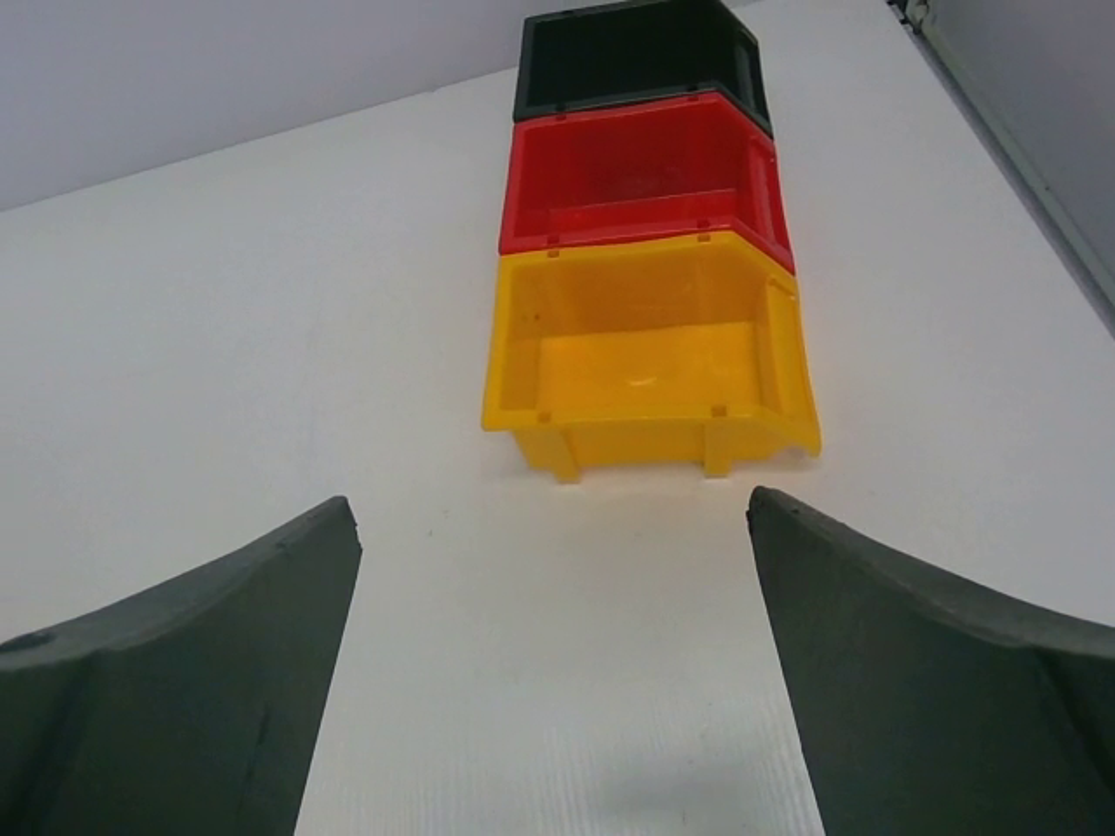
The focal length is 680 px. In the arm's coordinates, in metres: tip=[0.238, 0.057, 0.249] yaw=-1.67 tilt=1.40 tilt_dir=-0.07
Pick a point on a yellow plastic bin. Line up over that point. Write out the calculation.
Yellow plastic bin: pixel (648, 349)
Spot straight below the gripper: (645, 681)
Gap right in the picture ~ 0.016 m
Gap up in the picture ~ 0.206 m
Picture right, in the arm's axes = (cos(yaw), sin(yaw)) = (cos(-1.67), sin(-1.67)) = (-0.099, -0.995)
Picture up, in the arm's axes = (-sin(yaw), cos(yaw)) = (0.995, -0.099)
Move = gap right * picture right + gap up * picture up = 0.016 * (-0.099, -0.995) + 0.206 * (0.995, -0.099) = (0.203, -0.036) m
Target = tip + move = (0.238, 0.057) + (0.203, -0.036) = (0.441, 0.021) m
Length of the move = sqrt(0.203**2 + (-0.036)**2) = 0.206 m
Lined up before the move (within 0.02 m)? 0.206 >= 0.02, so no
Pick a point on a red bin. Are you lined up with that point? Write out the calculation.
Red bin: pixel (671, 166)
Spot straight below the gripper: (645, 681)
Gap right in the picture ~ 0.043 m
Gap up in the picture ~ 0.343 m
Picture right, in the arm's axes = (cos(yaw), sin(yaw)) = (cos(-1.67), sin(-1.67)) = (-0.099, -0.995)
Picture up, in the arm's axes = (-sin(yaw), cos(yaw)) = (0.995, -0.099)
Move = gap right * picture right + gap up * picture up = 0.043 * (-0.099, -0.995) + 0.343 * (0.995, -0.099) = (0.337, -0.077) m
Target = tip + move = (0.238, 0.057) + (0.337, -0.077) = (0.575, -0.020) m
Length of the move = sqrt(0.337**2 + (-0.077)**2) = 0.346 m
Lined up (within 0.02 m)? 0.346 >= 0.02, so no
